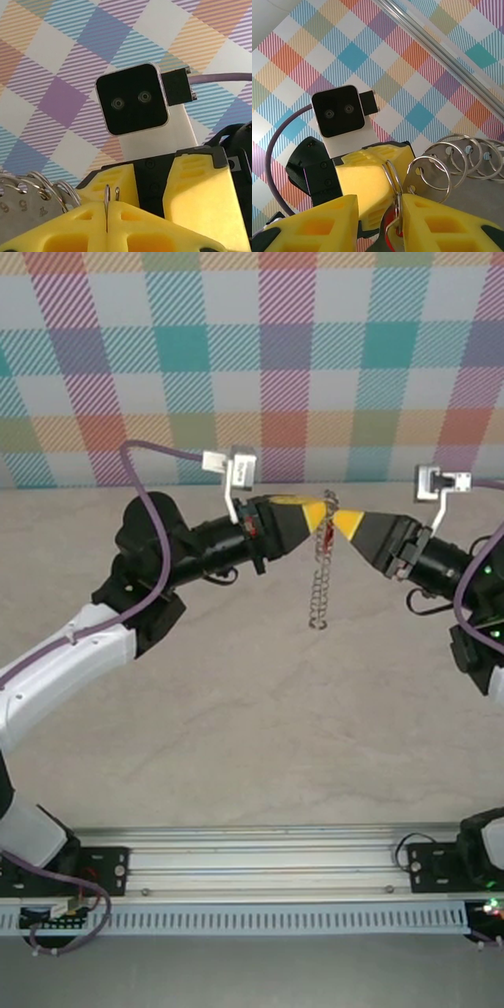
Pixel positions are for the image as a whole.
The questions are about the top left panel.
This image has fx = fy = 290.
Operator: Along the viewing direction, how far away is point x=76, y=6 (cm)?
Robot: 60.7 centimetres.
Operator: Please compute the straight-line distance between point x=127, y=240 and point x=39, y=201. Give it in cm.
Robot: Just about 5.6 centimetres.
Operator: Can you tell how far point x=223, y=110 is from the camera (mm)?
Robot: Estimated at 635 millimetres.
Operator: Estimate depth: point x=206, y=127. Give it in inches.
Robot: Point x=206, y=127 sits about 25.4 inches away.
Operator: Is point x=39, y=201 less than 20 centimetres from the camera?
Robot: Yes.
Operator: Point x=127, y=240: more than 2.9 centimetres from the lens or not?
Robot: Yes.
